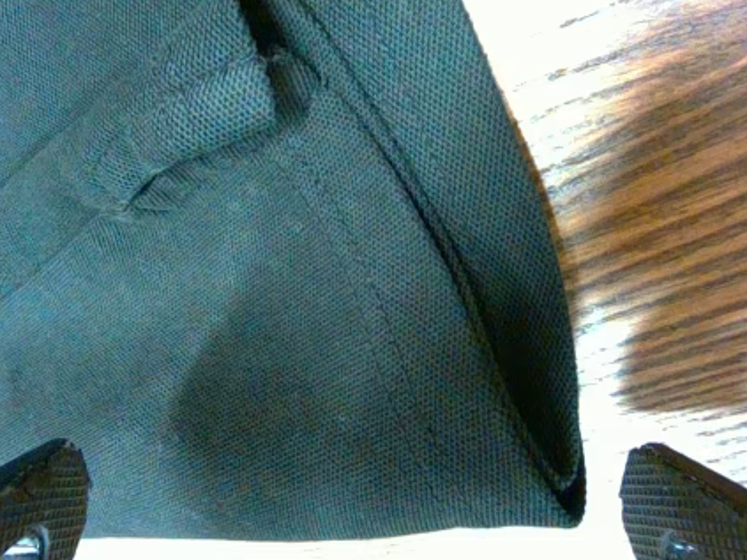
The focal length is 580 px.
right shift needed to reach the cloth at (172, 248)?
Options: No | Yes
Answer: No
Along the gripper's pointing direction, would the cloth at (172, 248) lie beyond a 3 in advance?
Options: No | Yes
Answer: No
